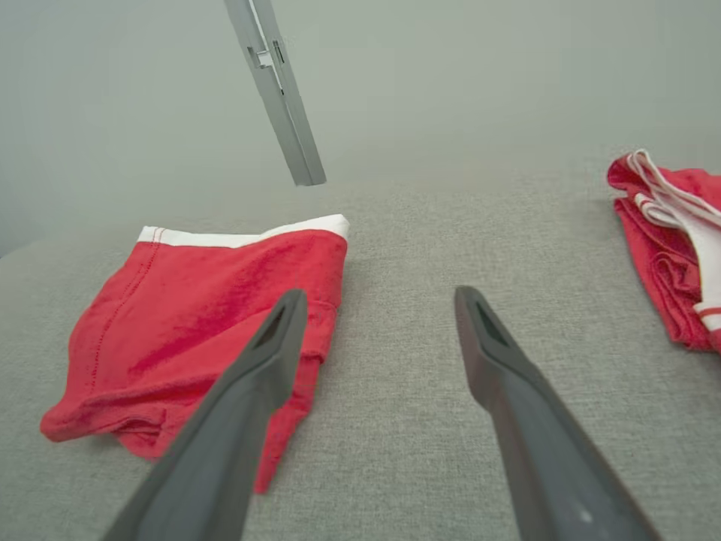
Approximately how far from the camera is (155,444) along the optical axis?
19.0cm

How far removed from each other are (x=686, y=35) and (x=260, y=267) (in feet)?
2.389

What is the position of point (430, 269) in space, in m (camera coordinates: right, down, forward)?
(0.051, 0.000, 0.271)

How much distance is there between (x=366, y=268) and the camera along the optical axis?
0.941 ft

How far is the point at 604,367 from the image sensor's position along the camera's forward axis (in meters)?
0.187

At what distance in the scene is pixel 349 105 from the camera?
2.237ft

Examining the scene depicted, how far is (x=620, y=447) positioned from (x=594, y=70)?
64.2 cm

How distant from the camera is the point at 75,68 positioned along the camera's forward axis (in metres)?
0.709

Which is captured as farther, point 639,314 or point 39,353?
point 39,353

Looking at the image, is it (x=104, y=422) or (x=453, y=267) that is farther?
(x=453, y=267)

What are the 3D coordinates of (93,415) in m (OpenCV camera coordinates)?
(-0.148, 0.081, 0.204)

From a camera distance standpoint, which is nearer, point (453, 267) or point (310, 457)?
point (310, 457)

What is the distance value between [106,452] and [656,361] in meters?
0.312

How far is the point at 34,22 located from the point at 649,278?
3.318 feet

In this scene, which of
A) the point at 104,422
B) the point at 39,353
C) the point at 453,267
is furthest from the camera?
the point at 39,353

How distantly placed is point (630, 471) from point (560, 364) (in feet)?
0.183

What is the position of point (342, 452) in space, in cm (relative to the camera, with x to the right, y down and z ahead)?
(-0.9, 9.2, 18.7)

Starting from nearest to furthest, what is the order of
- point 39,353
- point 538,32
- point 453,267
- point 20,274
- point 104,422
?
point 104,422 → point 453,267 → point 39,353 → point 20,274 → point 538,32

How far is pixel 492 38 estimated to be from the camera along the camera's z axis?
0.579 m

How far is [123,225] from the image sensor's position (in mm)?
491

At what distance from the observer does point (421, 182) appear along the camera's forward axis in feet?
1.269

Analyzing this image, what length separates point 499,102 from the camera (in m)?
0.640

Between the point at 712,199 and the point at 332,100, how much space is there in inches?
23.44
